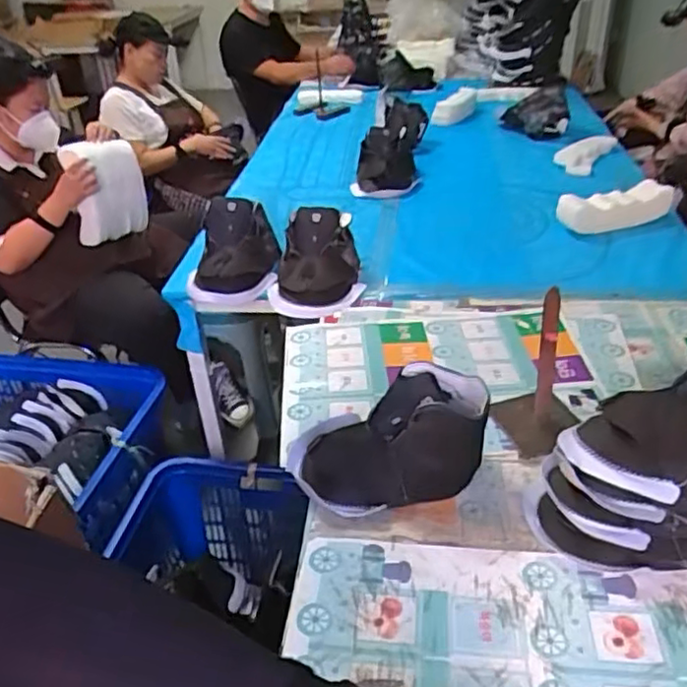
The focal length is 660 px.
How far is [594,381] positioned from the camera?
3.683 feet

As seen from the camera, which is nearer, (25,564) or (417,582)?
(25,564)

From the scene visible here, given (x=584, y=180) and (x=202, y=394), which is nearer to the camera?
(x=202, y=394)

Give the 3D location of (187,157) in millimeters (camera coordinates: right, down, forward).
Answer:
(-566, -673, 2390)

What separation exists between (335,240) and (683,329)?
0.706 m

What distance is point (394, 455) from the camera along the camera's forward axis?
2.871 feet

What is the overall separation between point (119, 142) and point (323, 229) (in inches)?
29.57

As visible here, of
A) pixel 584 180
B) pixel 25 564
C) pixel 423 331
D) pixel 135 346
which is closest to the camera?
pixel 25 564

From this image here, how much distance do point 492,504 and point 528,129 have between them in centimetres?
187.6

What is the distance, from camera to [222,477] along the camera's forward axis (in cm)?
153.3

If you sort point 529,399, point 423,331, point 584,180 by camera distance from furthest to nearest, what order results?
point 584,180
point 423,331
point 529,399

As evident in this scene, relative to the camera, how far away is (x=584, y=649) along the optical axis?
28.34 inches

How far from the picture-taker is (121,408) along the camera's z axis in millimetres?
1797

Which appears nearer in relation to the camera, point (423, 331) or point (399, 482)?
point (399, 482)

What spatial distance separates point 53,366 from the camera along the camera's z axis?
1866 millimetres

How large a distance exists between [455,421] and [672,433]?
0.263 meters

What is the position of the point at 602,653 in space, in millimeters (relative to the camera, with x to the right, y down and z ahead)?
(281, 336, 715)

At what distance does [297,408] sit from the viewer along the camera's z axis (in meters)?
1.074

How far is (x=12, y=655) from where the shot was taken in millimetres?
317

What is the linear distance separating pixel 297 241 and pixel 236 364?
0.921 m

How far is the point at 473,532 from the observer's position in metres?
0.865

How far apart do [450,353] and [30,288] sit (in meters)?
1.152

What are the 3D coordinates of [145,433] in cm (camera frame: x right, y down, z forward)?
(-54.2, 24.6, 180.1)
